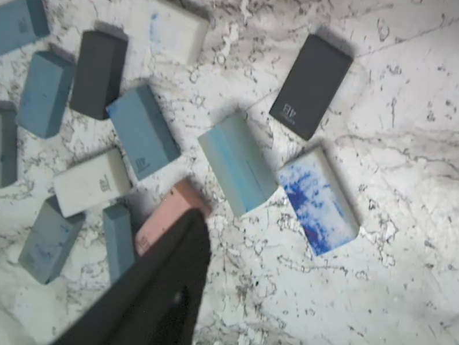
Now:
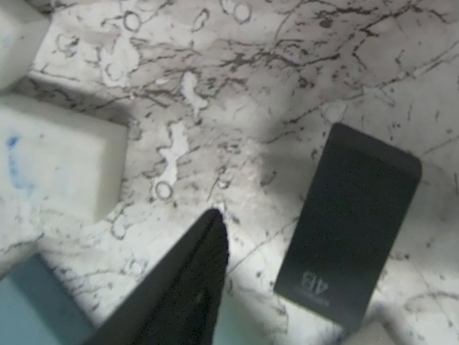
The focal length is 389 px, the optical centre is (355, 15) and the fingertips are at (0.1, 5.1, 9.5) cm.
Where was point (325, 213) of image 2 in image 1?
[300, 74]
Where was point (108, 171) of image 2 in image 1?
[197, 41]
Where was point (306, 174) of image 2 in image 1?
[294, 57]
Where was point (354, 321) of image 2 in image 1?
[305, 137]
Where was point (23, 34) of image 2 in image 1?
out of view
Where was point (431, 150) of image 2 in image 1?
[360, 56]
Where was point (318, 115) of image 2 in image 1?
[306, 29]
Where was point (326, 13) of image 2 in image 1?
out of view
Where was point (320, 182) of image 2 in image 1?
[300, 57]
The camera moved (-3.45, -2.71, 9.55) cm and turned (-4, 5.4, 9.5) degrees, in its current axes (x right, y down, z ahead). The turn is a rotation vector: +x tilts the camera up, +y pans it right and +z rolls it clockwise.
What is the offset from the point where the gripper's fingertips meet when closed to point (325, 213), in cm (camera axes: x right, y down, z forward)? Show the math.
Match in image 1: (300, 74)
Lens distortion: small
With the camera's turn undone = (300, 74) rotated by (4, -5.4, -9.5) degrees = (271, 59)
Shift in y = 59 − 213 = -154 px
Pixels from centre = 59 − 15 = 44 px
Depth = (focal length × move down − pixels from centre × move ahead) ÷ shift = (389 × (-2.71) − 44 × 9.55) ÷ (-154) = (-1054.19 − 420.2) ÷ (-154) = -1474.39 ÷ (-154) = 9.6 cm
Right of the camera ≈ -0.7 cm
Down from the camera ≈ 4.5 cm
From the fingertips = (right, down, depth) − fingertips = (-0.7, 4.5, 9.6) − (0.1, 5.1, 9.5) = (-0.8, -0.6, 0.1) cm
Between the fingers? yes
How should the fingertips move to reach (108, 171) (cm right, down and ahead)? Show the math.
Match in image 1: (197, 41)
Lens distortion: small
With the camera's turn undone = (197, 41) rotated by (4, -5.4, -9.5) degrees = (158, 44)
Shift in y = 44 − 171 = -127 px
Pixels from centre = 44 − 15 = 29 px
Depth = (focal length × move down − pixels from centre × move ahead) ÷ shift = (389 × (-2.71) − 29 × 9.55) ÷ (-127) = (-1054.19 − 276.95) ÷ (-127) = -1331.14 ÷ (-127) = 10.5 cm
Right of the camera ≈ -6.7 cm
Down from the camera ≈ 3.9 cm
From the fingertips = (right, down, depth) − fingertips = (-6.7, 3.9, 10.5) − (0.1, 5.1, 9.5) = (-6.8, -1.2, 1.0) cm
Between the fingers? no
